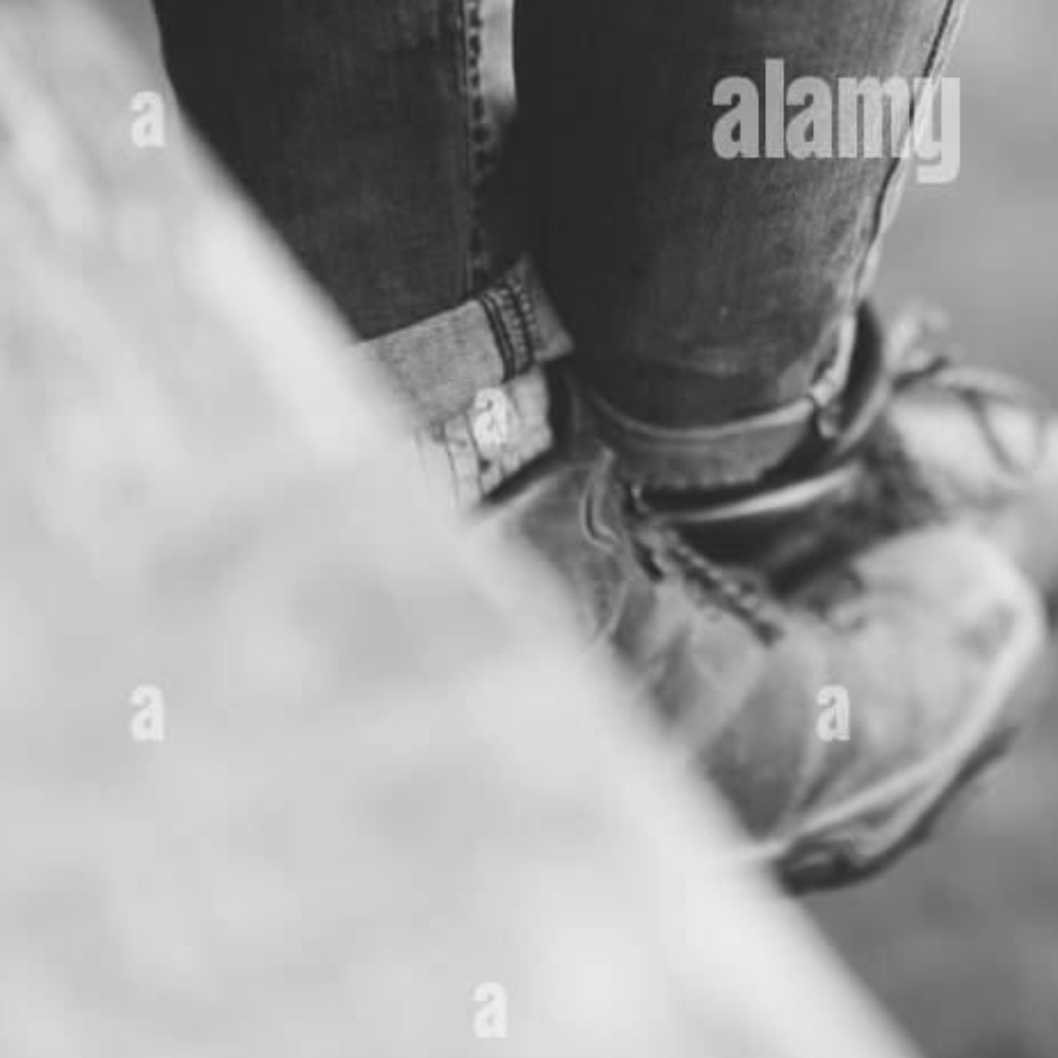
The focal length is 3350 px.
Comparing the rolled jean cuff at (725, 439) with the weathered wood plank at (113, 570), the object at greater depth is the rolled jean cuff.
